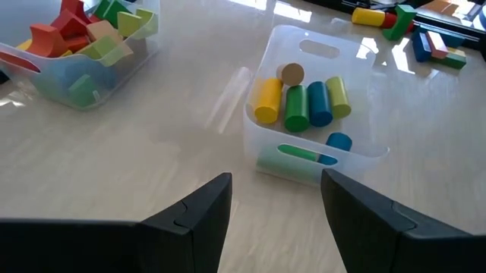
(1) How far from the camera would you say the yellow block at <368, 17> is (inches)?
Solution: approx. 20.8 inches
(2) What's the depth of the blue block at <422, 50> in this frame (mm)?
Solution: approx. 468 millimetres
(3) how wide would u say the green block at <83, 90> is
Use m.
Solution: approx. 0.034 metres
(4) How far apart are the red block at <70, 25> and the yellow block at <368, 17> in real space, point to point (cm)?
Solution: approx. 55.2 centimetres
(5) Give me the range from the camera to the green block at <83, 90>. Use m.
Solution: approx. 0.285 metres
